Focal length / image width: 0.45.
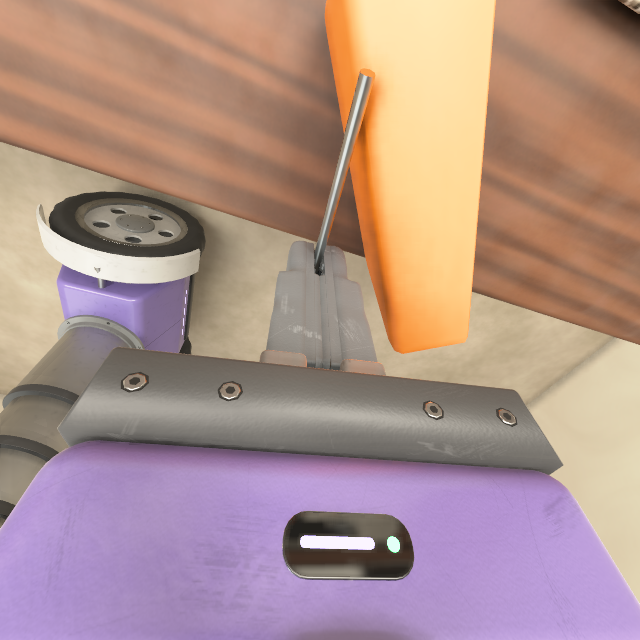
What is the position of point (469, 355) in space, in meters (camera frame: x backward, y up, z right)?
(-1.376, -0.160, 0.672)

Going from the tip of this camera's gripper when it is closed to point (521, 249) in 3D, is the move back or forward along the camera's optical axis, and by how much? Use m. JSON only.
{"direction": "forward", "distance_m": 0.073}

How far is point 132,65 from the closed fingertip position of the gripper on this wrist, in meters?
0.137

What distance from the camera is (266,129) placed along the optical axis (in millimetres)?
172

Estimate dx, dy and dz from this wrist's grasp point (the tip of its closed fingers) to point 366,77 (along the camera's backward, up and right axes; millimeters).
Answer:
(77, 34, 15)

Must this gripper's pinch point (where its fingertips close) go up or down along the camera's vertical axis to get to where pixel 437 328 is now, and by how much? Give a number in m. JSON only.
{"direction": "down", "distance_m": 0.029}

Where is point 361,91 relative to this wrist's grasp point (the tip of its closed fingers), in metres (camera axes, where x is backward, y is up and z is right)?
(0.074, 0.032, 0.014)

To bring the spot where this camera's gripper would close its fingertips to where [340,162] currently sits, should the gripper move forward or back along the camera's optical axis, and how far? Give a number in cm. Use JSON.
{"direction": "back", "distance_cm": 5.7}

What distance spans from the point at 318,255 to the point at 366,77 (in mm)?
66

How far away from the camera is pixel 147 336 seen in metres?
0.799

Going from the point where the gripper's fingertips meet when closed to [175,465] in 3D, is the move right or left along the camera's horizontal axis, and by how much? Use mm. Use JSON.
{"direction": "left", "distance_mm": 19}

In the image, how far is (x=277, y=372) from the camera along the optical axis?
0.067 m

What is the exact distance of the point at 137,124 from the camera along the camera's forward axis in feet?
0.556

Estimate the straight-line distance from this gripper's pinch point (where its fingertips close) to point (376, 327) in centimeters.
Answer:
113.0

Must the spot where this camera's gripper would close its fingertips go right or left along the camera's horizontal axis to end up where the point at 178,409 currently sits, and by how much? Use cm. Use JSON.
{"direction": "left", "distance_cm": 2.2}

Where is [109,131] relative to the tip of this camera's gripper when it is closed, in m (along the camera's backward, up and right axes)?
(-0.020, 0.080, -0.114)

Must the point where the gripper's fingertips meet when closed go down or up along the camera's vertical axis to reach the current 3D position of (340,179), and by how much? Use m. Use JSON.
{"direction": "up", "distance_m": 0.020}

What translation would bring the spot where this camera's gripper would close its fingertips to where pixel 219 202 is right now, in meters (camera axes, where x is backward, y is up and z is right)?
(-0.046, 0.051, -0.061)
